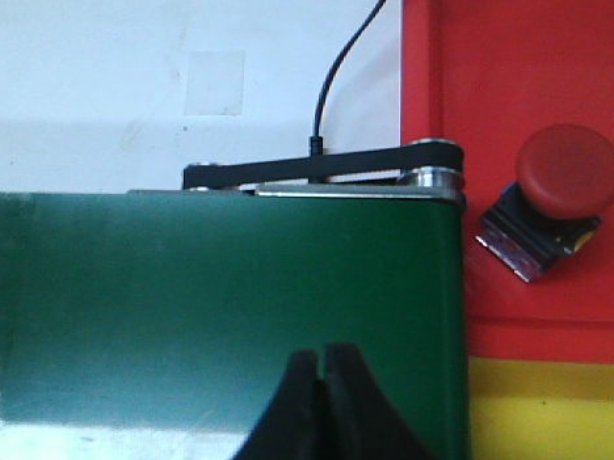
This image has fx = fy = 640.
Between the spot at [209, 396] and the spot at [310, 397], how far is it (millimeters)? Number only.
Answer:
134
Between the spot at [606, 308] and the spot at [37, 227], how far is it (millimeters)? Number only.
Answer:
241
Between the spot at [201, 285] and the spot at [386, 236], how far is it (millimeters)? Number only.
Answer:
70
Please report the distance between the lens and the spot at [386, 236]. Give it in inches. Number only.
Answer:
9.3
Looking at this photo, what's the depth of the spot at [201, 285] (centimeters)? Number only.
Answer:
23.3
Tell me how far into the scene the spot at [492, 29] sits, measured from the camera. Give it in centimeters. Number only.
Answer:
34.9
